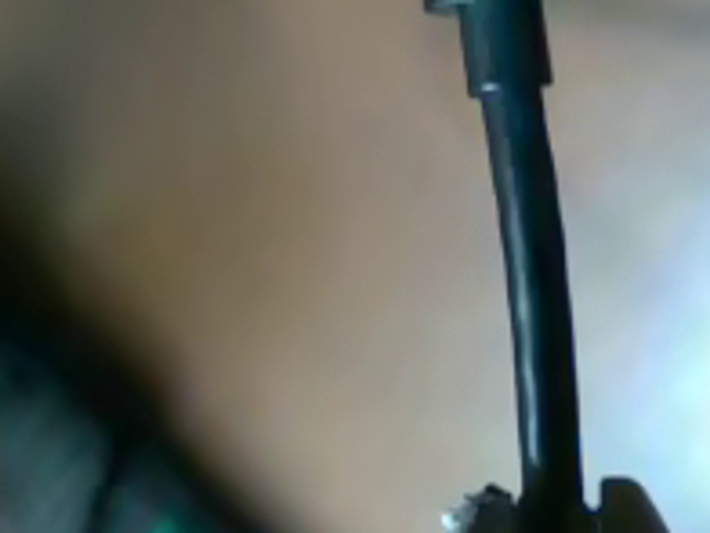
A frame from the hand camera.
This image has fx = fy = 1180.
| further back: the charger at (x=530, y=259) or point (x=1, y=92) | point (x=1, y=92) |
| point (x=632, y=273) or point (x=52, y=513) in front | point (x=632, y=273) |
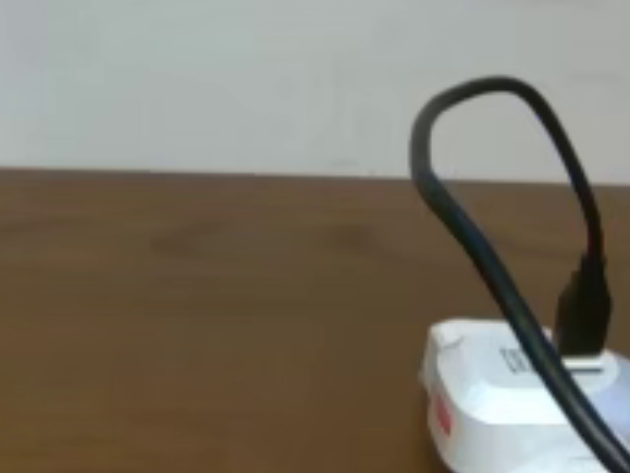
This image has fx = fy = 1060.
| further back: point (x=337, y=305) or point (x=226, y=203) | point (x=226, y=203) |
| point (x=311, y=220) or point (x=96, y=334) in front | point (x=96, y=334) |
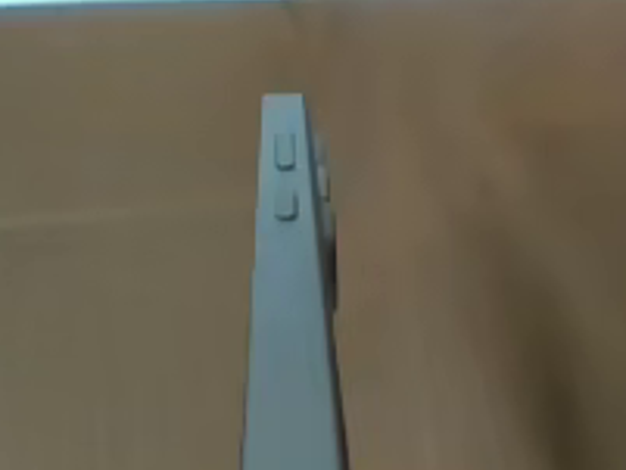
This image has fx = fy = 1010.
| further back: point (x=213, y=415) or the phone at (x=284, y=396) | point (x=213, y=415) |
| point (x=4, y=126) or point (x=437, y=291) in front | point (x=437, y=291) |
